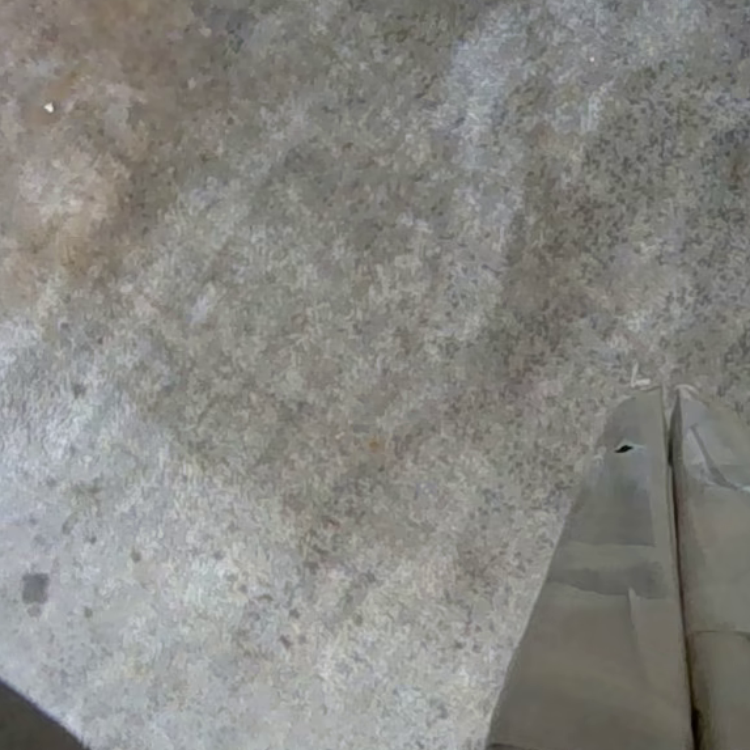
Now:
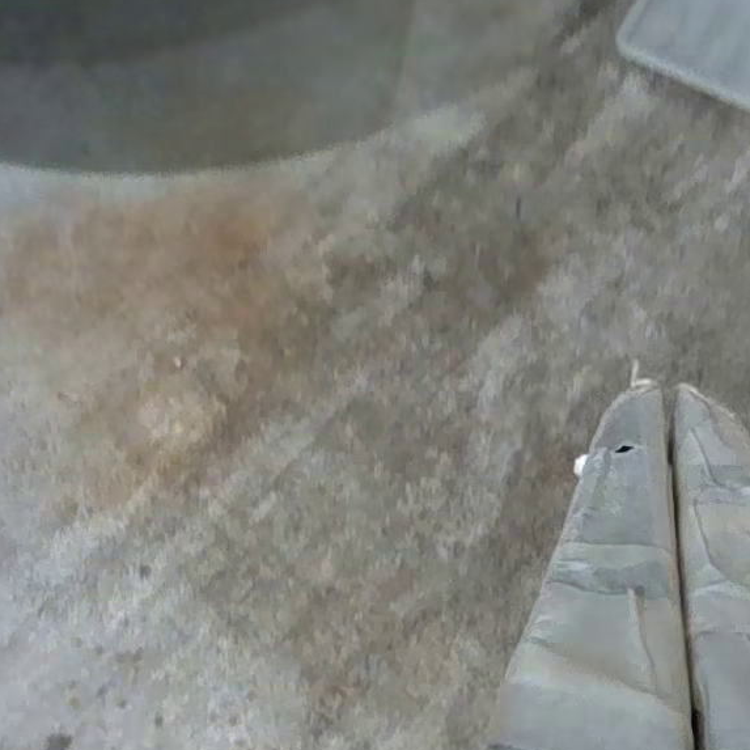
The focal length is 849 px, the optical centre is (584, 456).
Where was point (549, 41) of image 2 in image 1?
out of view
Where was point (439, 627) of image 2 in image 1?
[438, 444]
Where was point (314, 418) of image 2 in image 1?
[245, 178]
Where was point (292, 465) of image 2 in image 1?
[228, 246]
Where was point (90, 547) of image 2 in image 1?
[7, 363]
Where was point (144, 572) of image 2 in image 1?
[78, 390]
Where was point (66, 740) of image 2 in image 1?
[42, 578]
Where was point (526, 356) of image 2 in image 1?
[521, 71]
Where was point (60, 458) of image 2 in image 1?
out of view
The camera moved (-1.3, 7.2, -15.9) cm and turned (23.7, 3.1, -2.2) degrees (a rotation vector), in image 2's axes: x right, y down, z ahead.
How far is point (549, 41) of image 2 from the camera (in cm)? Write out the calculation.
In image 1: out of view, so can't triangulate
Estimated depth ≈ 77.4 cm
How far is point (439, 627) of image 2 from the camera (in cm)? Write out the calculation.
In image 1: (438, 444)
Lens distortion: small
Corrected for the turn = (438, 444) rotated by (-23.7, -3.1, 2.2) degrees = (368, 809)
Parallax in y = 809 - 627 = 182 px
Pixels from centre = 809 - 456 = 353 px
Depth = (focal length × move down - pixels from centre × move ahead) / parallax = (849 × 7.2 - 353 × (-15.9)) / 182 = (6112.8 - (-5612.7)) / 182 = 11725.5 / 182 = 64.4 cm
